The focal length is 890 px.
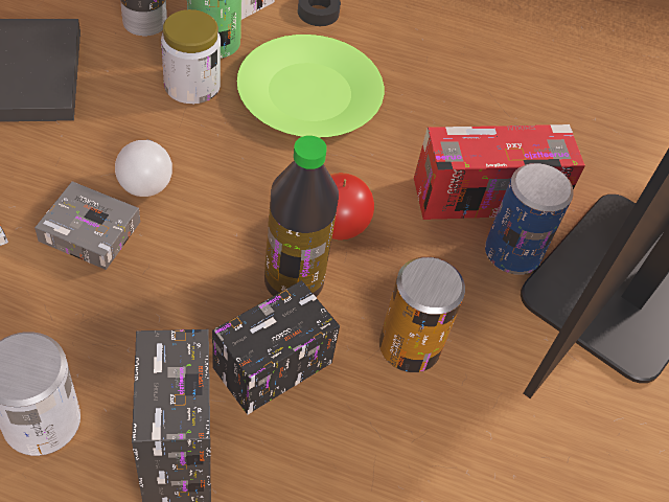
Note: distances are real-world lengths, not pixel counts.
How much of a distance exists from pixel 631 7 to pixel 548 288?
1.841ft

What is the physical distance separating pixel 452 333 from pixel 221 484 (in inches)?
11.70

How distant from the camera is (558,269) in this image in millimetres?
1023

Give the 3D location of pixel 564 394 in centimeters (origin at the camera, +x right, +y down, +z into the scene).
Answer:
(23.9, 14.9, 93.8)

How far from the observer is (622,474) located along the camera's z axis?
0.892m

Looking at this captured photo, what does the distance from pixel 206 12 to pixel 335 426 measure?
54.9 centimetres

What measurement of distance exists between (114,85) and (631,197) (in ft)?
2.177

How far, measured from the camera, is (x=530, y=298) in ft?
3.262

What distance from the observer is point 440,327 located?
863 millimetres

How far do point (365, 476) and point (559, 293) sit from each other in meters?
0.312

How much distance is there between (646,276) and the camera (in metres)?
0.966

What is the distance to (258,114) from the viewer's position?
1.109 meters

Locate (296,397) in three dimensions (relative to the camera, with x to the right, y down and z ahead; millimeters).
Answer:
(-39, 148, 902)

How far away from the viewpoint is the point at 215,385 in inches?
35.45

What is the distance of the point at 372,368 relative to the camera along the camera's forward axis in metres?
0.932

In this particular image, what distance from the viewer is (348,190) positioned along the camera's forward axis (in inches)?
38.59

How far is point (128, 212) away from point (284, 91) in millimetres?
289

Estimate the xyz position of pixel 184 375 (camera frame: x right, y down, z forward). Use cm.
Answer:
(-12.3, 10.2, 72.9)
